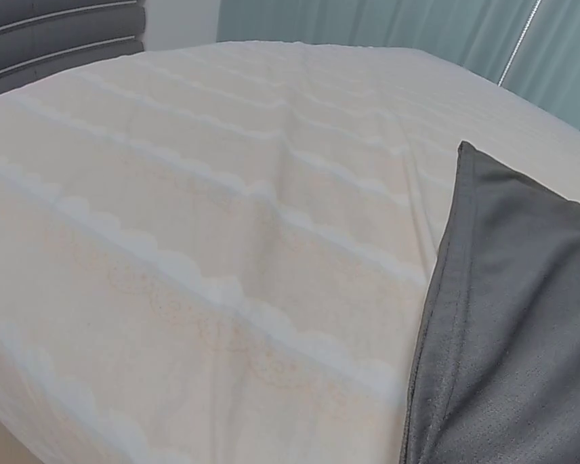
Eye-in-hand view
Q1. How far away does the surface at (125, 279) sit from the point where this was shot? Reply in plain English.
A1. From the lens, the surface at (125, 279) is about 17.2 centimetres away.

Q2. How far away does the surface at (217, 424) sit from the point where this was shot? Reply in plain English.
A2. From the lens, the surface at (217, 424) is about 12.2 centimetres away.

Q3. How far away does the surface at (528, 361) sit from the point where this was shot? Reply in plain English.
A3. From the lens, the surface at (528, 361) is about 14.1 centimetres away.

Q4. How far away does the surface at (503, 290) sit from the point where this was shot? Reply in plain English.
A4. From the lens, the surface at (503, 290) is about 17.6 centimetres away.

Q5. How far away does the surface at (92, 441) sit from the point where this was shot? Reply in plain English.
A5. From the lens, the surface at (92, 441) is about 12.7 centimetres away.

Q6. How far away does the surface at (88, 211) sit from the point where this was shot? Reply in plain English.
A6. From the lens, the surface at (88, 211) is about 21.1 centimetres away.

